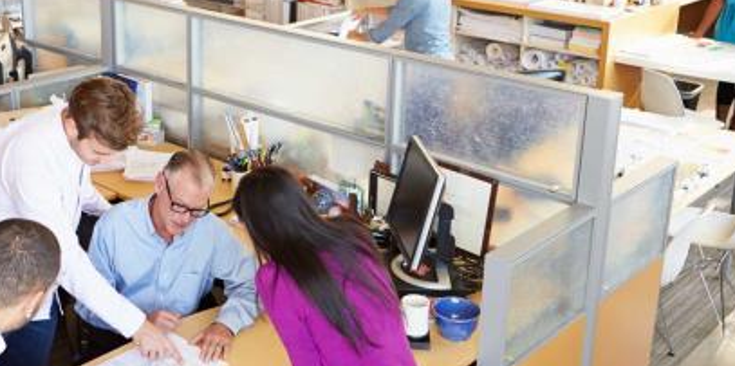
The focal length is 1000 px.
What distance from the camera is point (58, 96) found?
4.17 m

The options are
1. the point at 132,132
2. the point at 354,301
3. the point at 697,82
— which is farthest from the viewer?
the point at 697,82

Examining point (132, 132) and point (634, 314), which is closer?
point (132, 132)

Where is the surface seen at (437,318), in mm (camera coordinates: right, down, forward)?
(197, 385, 2910)

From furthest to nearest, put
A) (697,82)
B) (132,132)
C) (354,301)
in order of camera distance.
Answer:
(697,82) → (132,132) → (354,301)

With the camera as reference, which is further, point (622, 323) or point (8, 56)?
point (8, 56)

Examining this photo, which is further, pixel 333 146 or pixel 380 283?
pixel 333 146

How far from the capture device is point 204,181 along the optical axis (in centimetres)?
275

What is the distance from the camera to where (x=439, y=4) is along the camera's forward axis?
5.65 metres

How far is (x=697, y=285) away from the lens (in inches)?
197

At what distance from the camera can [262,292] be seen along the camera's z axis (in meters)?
2.23

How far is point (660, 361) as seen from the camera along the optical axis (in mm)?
4267

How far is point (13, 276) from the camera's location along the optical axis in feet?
5.70

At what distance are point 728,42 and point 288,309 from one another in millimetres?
5313

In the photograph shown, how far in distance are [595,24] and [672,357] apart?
103 inches

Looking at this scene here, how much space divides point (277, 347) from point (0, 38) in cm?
251

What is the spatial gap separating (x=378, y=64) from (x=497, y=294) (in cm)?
104

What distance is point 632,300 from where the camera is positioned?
3.49m

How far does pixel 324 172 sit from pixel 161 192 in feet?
3.26

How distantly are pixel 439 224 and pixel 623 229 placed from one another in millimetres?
583

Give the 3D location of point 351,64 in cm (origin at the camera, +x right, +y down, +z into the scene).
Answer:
(-6, -41, 346)

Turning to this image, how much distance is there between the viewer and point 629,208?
3255mm

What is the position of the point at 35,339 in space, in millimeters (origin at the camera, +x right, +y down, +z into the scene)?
(-967, 460, 2854)
